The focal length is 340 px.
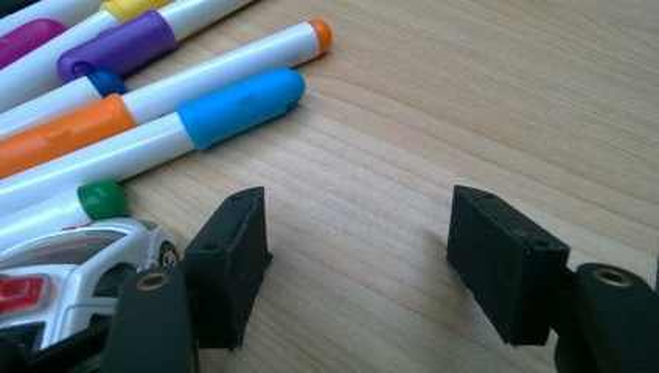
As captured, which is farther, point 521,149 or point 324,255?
point 521,149

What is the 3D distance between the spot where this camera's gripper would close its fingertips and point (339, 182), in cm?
1.4

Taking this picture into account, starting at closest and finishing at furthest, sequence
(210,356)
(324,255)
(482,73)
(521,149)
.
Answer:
(210,356) → (324,255) → (521,149) → (482,73)

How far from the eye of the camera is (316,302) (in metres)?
0.101

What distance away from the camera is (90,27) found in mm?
145

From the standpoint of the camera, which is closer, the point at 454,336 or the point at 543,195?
the point at 454,336

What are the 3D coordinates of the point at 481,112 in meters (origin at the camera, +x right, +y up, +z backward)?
(0.063, 0.031, -0.140)

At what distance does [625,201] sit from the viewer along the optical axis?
0.119 m

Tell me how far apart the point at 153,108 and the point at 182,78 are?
0.016 m

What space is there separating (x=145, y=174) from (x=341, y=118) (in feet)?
0.254

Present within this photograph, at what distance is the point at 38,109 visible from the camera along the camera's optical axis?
0.121 m

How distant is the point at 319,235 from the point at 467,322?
51mm

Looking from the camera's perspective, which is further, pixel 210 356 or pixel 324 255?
pixel 324 255

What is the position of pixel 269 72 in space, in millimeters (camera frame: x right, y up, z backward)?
(-23, 44, -129)

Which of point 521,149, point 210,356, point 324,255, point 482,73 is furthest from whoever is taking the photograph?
point 482,73

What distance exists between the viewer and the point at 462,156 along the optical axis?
12.9 centimetres

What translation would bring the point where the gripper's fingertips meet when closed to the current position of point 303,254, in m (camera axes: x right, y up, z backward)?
(-0.017, -0.015, 0.004)

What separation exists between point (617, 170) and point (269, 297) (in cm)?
13.4

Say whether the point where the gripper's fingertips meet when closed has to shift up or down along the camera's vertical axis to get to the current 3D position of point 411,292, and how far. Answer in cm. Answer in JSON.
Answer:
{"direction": "down", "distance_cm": 2.6}

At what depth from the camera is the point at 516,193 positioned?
120 millimetres

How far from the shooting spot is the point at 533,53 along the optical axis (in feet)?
0.523

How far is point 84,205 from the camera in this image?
9.8cm

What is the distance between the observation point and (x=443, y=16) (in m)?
0.174

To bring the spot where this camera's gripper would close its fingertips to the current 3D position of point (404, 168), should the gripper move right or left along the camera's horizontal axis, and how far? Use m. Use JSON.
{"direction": "right", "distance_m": 0.019}

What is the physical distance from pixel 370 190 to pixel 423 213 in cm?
2.0

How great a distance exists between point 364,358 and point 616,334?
0.199ft

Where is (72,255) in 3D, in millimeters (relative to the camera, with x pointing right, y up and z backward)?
(-58, -16, -75)
